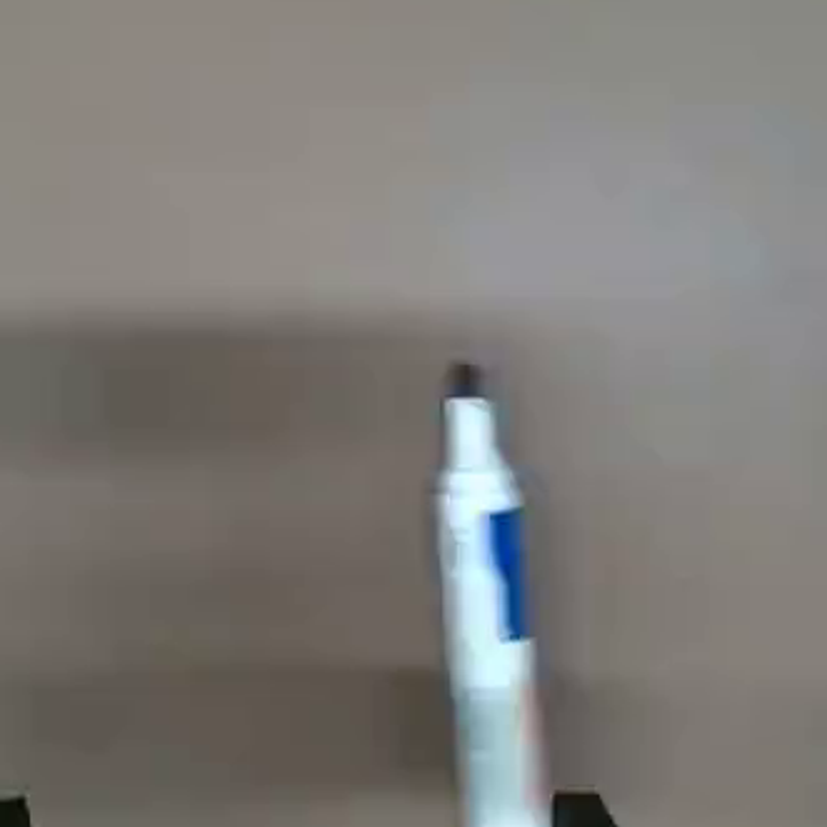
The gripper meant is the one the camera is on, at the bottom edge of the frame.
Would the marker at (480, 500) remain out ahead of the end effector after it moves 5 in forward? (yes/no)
no

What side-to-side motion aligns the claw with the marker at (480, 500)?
right: 35 mm

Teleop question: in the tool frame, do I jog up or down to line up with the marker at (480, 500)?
up

